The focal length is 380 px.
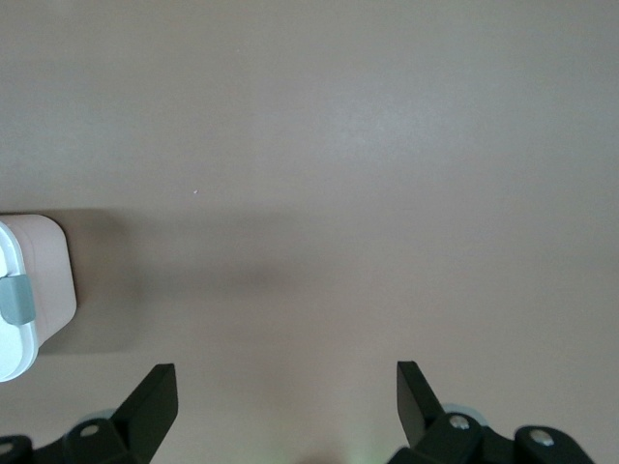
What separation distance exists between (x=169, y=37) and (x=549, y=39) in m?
0.568

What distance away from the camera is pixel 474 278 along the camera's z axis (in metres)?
0.623

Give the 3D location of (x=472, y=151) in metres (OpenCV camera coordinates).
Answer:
(0.252, -0.129, 0.584)

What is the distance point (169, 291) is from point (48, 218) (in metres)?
0.224

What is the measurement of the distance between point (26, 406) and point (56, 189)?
0.412 meters

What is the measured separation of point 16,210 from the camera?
2.007 feet

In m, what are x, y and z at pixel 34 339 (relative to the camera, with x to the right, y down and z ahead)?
(-0.379, 0.145, 0.506)

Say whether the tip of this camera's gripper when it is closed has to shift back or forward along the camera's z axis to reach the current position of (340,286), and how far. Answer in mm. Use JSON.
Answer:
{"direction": "forward", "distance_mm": 466}

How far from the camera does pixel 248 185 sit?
0.600 metres

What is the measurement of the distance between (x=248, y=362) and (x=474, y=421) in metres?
0.604

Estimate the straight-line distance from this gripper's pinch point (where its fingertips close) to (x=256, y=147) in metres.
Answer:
0.474

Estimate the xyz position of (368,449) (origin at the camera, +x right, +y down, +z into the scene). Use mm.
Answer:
(106, 402, 689)

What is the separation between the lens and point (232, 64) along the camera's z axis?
0.566 metres

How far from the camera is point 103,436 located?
0.333 ft

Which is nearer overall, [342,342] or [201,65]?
[201,65]

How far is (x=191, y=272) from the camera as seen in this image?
0.629 meters

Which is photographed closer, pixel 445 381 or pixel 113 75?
pixel 113 75

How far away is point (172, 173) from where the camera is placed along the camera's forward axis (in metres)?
0.599

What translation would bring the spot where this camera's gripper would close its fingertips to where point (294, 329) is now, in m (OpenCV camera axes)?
(-0.019, 0.105, 0.482)

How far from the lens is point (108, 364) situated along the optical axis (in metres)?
0.665

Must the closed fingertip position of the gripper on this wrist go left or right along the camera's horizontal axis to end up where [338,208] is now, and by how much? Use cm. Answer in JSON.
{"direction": "right", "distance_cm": 5.5}

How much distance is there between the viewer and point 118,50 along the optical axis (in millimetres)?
564

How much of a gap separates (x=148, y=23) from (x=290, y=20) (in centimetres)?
21.4

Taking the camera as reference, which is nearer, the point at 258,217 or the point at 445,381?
the point at 258,217

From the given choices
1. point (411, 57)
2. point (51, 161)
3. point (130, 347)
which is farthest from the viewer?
point (130, 347)

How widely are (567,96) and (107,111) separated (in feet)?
2.330

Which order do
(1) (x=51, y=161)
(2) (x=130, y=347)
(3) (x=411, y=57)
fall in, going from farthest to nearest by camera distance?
(2) (x=130, y=347)
(1) (x=51, y=161)
(3) (x=411, y=57)
